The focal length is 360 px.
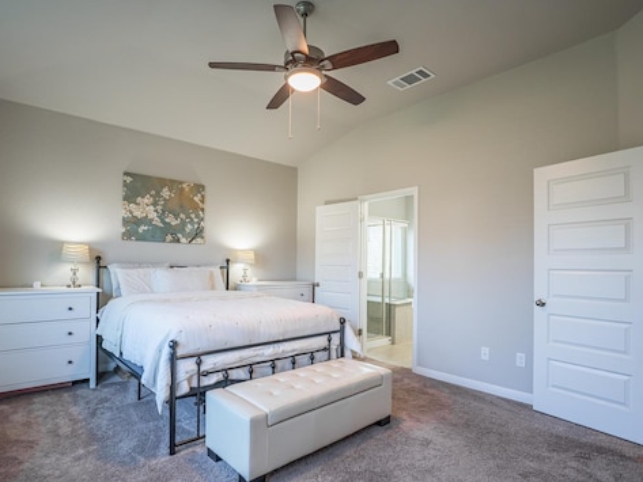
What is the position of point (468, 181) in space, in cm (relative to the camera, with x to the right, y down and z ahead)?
(158, -64, 405)

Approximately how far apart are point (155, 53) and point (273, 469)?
3618 millimetres

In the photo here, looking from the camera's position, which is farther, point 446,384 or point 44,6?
point 446,384

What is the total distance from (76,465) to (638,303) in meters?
4.09

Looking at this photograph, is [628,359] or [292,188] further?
[292,188]

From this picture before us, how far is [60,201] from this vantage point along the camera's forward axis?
3946 mm

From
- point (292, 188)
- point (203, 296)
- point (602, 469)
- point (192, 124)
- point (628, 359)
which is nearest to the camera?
point (602, 469)

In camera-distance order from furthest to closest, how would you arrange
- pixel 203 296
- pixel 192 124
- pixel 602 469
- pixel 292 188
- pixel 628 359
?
pixel 292 188 > pixel 192 124 > pixel 203 296 > pixel 628 359 > pixel 602 469

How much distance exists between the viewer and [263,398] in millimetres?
2210

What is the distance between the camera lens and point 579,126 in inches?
132

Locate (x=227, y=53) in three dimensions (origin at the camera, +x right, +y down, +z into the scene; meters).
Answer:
(-0.90, -1.77, 3.48)

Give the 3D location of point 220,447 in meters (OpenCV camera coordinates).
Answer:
(-0.63, 1.30, 2.19)

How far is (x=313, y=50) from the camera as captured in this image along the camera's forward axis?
8.67 feet

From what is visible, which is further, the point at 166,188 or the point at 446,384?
the point at 166,188

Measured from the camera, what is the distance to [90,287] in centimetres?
393

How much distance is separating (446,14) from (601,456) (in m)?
3.50

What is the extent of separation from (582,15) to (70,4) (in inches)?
156

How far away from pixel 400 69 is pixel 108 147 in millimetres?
3442

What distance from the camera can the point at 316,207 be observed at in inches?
231

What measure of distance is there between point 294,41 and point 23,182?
332 cm

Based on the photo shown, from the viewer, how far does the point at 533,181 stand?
351 cm

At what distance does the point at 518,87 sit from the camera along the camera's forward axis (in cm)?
373

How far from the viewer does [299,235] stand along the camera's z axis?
6.15 m
